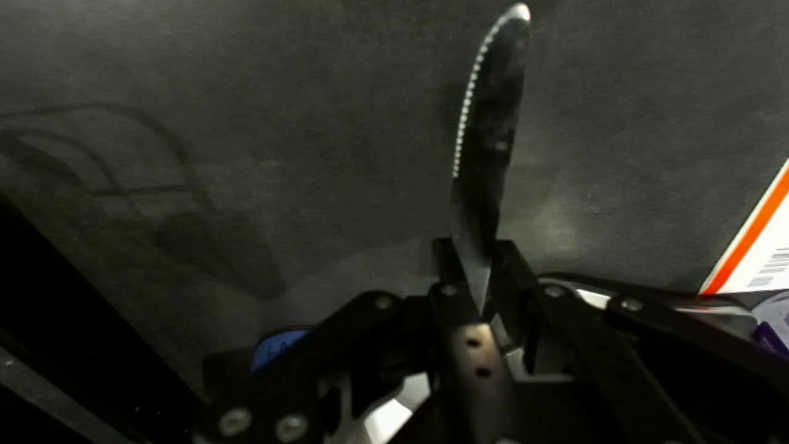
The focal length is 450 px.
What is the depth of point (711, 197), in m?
0.21
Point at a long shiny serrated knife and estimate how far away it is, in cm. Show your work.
Position in the image: (491, 100)
Edges: (456, 149), (510, 158)
Apparent size = √((510 − 456)² + (158 − 149)²) = 55 px
True size ≈ 1.7 cm
Depth = focal length × true size ÷ apparent size = 450 × 1.7 ÷ 55 = 13.9 cm
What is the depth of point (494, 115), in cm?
13.0
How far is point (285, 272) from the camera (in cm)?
22.7
